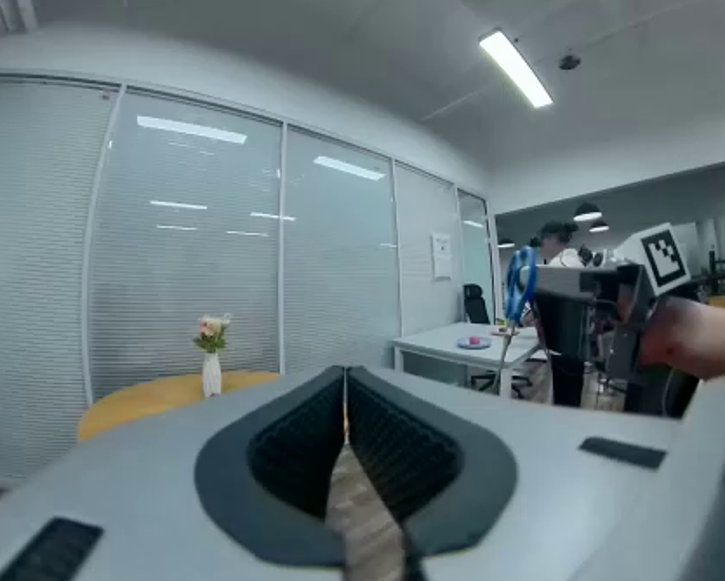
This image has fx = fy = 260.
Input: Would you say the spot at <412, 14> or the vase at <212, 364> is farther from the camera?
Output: spot at <412, 14>
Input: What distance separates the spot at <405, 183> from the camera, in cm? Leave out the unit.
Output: 235.6
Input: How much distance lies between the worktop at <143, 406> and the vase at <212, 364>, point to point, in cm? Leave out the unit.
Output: 34.1
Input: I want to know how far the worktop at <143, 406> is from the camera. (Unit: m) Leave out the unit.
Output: 0.806
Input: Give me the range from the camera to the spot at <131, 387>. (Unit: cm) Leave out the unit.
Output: 94.2
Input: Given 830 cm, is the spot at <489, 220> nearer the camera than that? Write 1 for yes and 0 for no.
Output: 1
